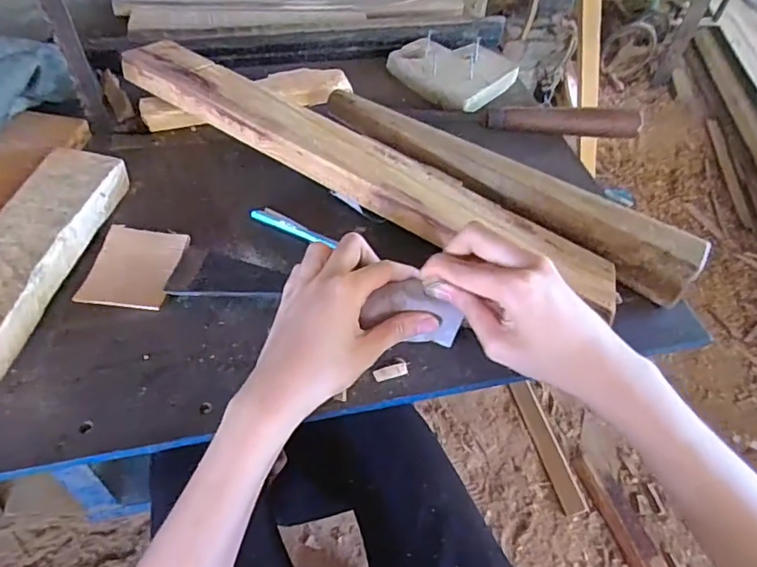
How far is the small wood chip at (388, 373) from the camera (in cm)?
37.0
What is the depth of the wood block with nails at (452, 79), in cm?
60.4
